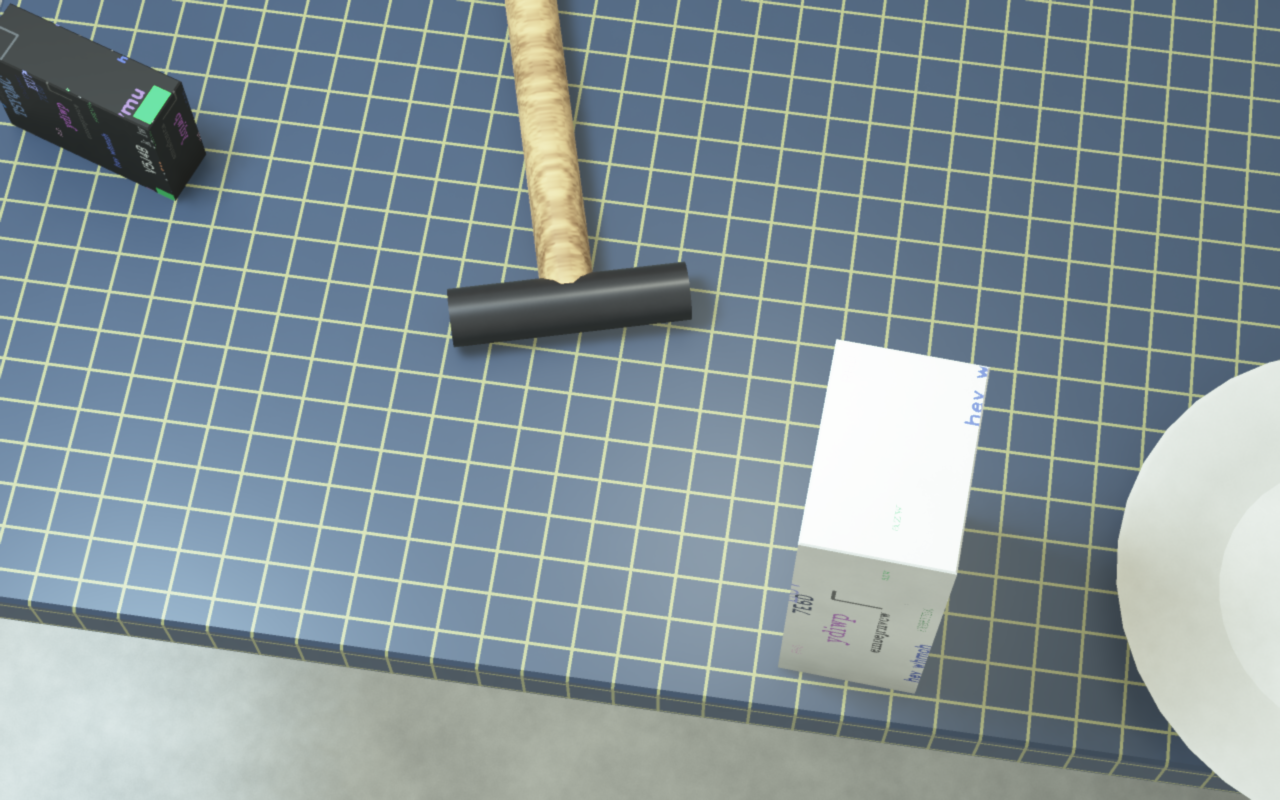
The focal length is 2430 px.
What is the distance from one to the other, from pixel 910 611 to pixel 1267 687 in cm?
19.4

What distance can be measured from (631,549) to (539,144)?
198 mm

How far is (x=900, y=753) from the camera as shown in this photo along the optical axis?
1.746 m

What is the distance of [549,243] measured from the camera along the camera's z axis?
1.116 m

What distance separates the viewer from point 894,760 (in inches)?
68.68

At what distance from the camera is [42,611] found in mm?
1080

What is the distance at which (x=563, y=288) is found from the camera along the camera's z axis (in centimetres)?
110.5

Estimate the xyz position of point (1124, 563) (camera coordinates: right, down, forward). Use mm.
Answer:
(211, 71, 1056)

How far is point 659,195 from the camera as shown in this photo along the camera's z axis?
45.39 inches

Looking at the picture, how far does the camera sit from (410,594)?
107.5 cm

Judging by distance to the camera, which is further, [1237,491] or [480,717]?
[480,717]

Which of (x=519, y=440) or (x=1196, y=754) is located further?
(x=519, y=440)

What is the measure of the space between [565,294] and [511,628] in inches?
6.07

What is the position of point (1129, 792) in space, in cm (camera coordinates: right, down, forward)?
(35.0, 28.0, 173.5)

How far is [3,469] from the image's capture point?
1099mm

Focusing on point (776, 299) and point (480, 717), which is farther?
point (480, 717)

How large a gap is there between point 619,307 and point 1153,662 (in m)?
0.284
